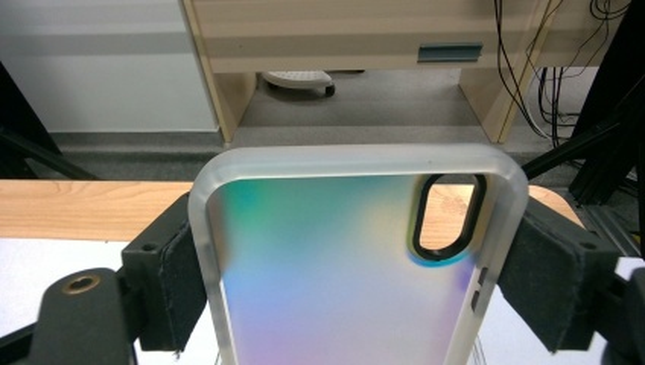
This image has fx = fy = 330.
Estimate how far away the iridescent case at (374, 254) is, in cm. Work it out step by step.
Real span: about 7.1 cm
Endpoints: (198, 254), (505, 254)
Span in pixels = 505 - 198 = 307 px
Distance from the camera = focal length * real span / span in pixels = 330 * 7.1 / 307 = 7.6 cm
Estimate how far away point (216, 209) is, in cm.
6.8
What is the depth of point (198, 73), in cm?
126.4
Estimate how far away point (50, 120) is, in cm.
146.4
